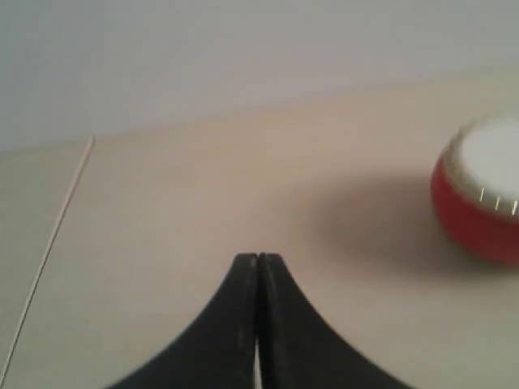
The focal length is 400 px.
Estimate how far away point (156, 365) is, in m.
0.064
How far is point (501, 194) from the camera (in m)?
0.307
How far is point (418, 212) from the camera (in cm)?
43.6
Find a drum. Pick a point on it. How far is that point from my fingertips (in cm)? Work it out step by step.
Where the fingertips would meet: at (263, 282), depth ≈ 12.0 cm
Drum: at (474, 181), depth ≈ 32.1 cm
Forward = object depth - fingertip depth = 32.1 - 12.0 = 20.1 cm
Right of the fingertips ≈ 17.1 cm
Down from the fingertips ≈ -2.8 cm
Straight-line distance = √(forward² + right² + down²) = √(20.1² + 17.1² + (-2.8)²) = 26.5 cm
